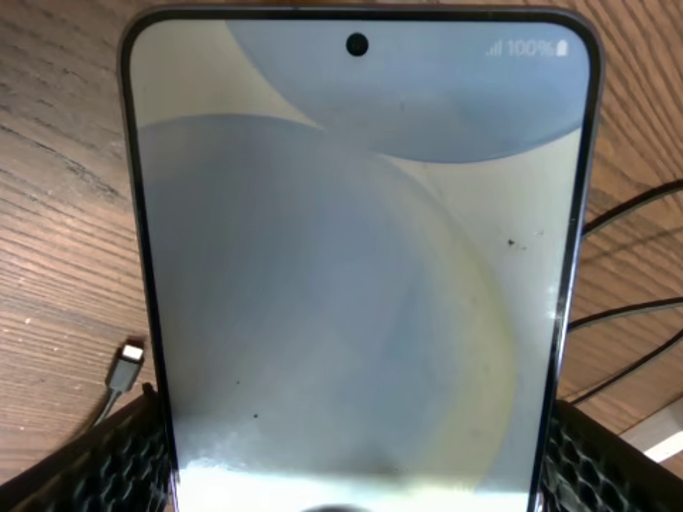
I want the one farther from the camera, the spot at pixel (682,334) or the spot at pixel (323,480).
Answer:
spot at pixel (682,334)
Distance from the phone at (356,270) to the spot at pixel (323,480)? Use m.
Answer:
0.045
What is the depth value of the phone at (356,270)? Use m.
Answer:
0.077
What's the distance to the spot at pixel (101,158) from the camera position? Use m.
Answer:
0.152
Estimate, in the real 3D scene, the distance from the spot at pixel (682,334) to the spot at pixel (215,324). Use m.
Answer:
0.370
Report the depth value at the spot at pixel (215,324). Use m.
Answer:
0.082
